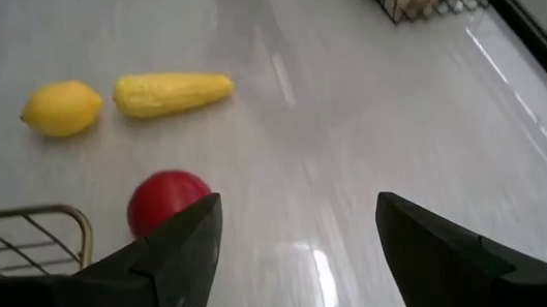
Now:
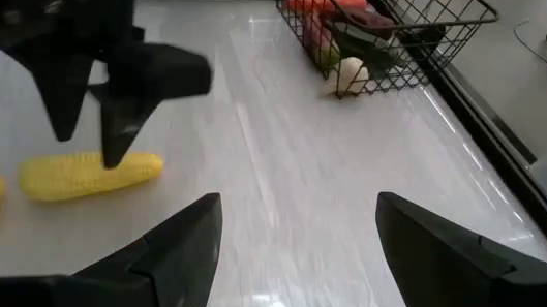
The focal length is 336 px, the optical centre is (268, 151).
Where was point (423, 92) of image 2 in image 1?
[483, 16]
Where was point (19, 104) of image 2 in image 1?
[98, 39]
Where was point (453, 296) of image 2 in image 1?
on the gripper
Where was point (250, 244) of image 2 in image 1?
[316, 154]
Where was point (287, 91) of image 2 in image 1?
[343, 19]
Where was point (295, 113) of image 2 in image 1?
[351, 39]
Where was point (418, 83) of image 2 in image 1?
[477, 6]
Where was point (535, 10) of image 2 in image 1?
out of view
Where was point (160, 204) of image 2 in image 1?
[232, 121]
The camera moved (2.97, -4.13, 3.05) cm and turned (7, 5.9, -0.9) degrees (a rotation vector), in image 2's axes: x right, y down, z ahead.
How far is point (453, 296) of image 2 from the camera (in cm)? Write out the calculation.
In image 1: it moves with the camera, so can't triangulate
Depth: about 6.9 cm
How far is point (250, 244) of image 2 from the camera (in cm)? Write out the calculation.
In image 1: (316, 154)
Lens distortion: small
Corrected for the turn = (316, 154) rotated by (-7, -5.9, 0.9) degrees = (281, 196)
Shift in y = 196 - 244 = -48 px
Pixels from centre = 196 - 151 = 45 px
Depth = (focal length * move down - pixels from centre * move ahead) / shift = (336 * (-4.13) - 45 * 3.05) / (-48) = (-1387.68 - 137.25) / (-48) = -1524.93 / (-48) = 31.8 cm
